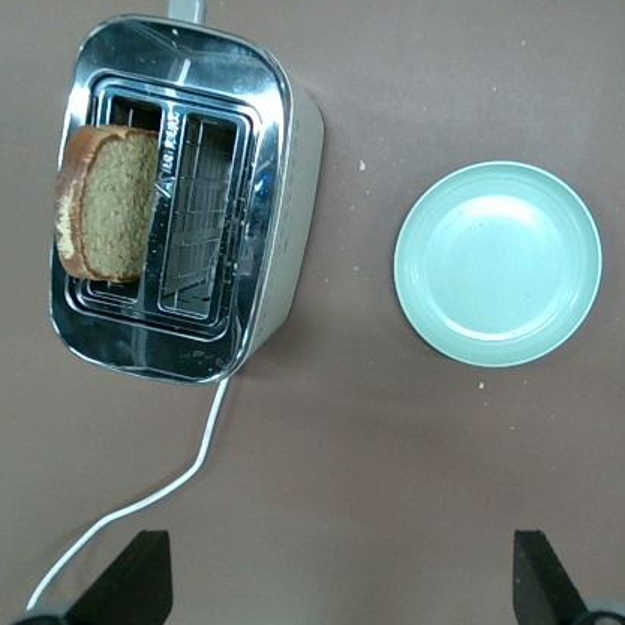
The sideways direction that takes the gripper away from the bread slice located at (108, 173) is right.
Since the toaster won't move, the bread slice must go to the right in the image to meet it.
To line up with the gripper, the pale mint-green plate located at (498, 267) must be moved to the left in this image.
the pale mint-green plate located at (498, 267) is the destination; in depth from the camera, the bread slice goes farther
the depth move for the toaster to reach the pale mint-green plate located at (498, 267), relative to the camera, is farther
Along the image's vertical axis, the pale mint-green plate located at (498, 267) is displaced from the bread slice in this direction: down.
